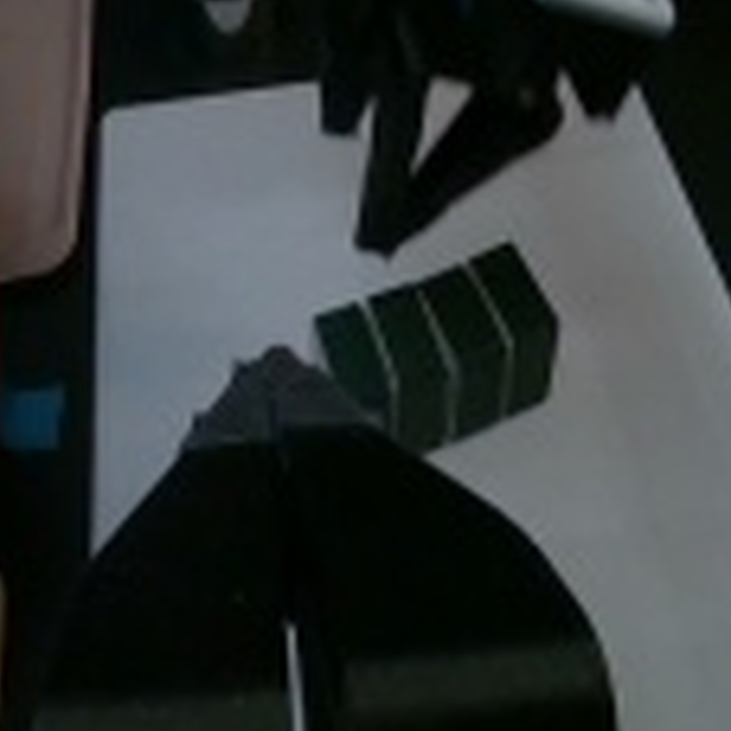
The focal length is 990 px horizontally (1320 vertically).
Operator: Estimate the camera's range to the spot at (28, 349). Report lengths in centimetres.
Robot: approximately 47.5 centimetres
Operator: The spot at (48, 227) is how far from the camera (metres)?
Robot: approximately 0.523 metres
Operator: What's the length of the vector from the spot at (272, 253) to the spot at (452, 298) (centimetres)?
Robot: approximately 11.5 centimetres
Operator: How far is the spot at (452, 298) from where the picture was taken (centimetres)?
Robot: approximately 43.3 centimetres
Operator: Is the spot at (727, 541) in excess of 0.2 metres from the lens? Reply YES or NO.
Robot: YES
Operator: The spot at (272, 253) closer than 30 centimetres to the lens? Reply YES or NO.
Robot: NO
